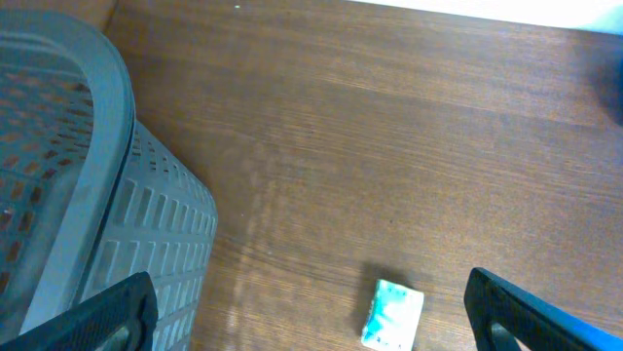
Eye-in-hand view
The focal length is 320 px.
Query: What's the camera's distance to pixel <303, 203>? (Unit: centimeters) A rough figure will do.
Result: 42 cm
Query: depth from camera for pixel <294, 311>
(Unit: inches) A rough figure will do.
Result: 15 in
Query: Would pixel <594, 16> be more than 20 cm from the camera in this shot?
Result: yes
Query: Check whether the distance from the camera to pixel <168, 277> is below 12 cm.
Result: no
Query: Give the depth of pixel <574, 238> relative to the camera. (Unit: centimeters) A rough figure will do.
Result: 38 cm
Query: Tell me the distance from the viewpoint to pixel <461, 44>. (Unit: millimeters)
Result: 460 mm
